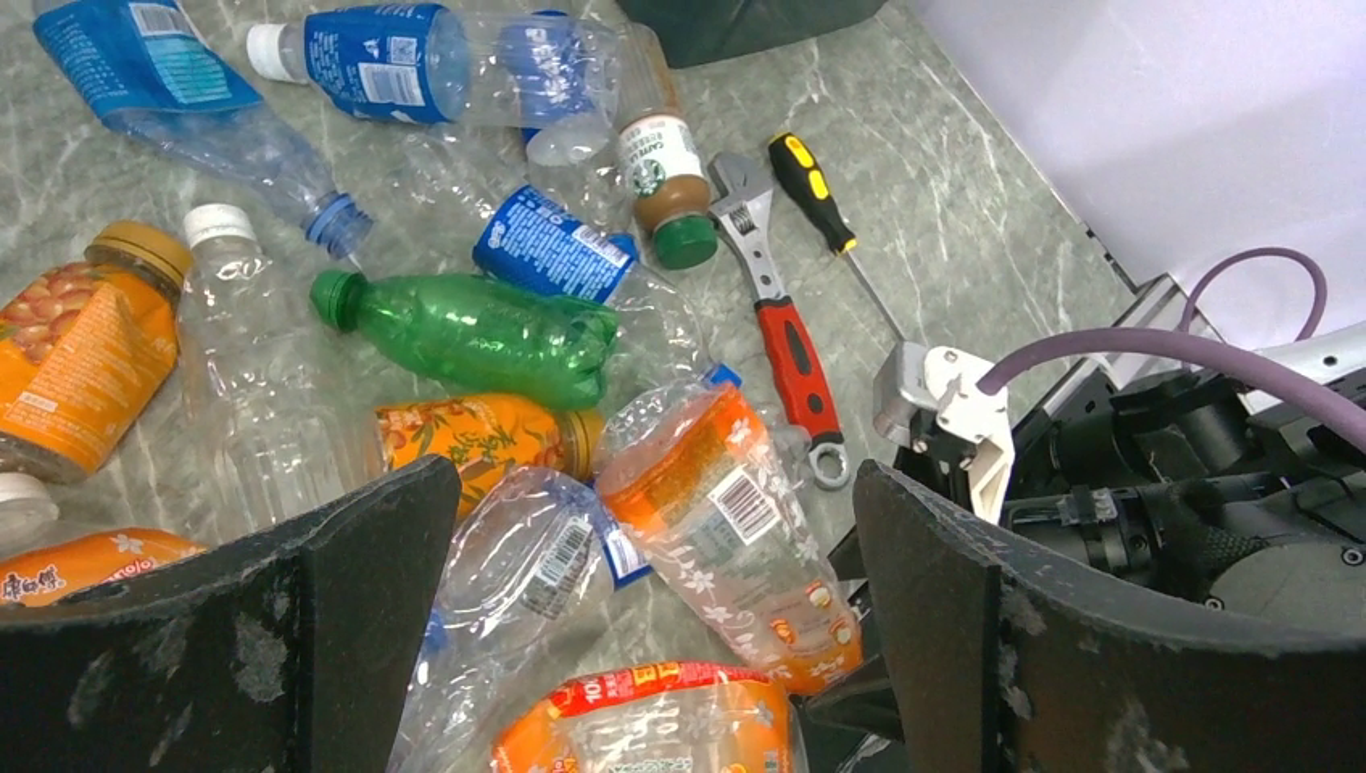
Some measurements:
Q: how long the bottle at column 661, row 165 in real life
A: 155 millimetres
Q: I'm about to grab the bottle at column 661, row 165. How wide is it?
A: 48 millimetres
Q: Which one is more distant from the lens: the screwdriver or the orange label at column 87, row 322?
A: the screwdriver
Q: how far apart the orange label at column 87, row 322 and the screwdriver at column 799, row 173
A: 431 millimetres
